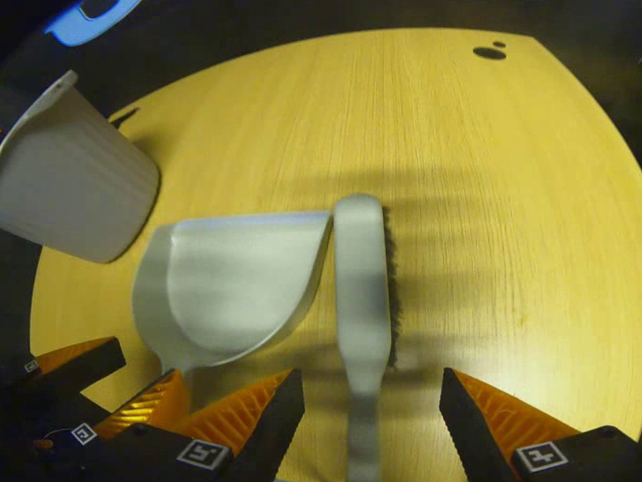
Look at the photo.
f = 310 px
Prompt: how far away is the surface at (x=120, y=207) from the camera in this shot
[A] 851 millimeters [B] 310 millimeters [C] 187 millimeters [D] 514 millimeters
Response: B

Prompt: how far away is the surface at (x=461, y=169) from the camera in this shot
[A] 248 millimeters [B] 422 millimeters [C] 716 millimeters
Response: A

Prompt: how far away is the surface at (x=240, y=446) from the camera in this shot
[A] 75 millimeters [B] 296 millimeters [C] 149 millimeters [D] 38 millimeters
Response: A

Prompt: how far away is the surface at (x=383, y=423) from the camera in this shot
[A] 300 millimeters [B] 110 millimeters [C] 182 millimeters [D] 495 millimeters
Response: C

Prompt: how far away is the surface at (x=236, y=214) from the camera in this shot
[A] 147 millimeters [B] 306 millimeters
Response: B

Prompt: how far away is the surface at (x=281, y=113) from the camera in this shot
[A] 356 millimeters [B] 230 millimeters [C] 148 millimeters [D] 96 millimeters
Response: A

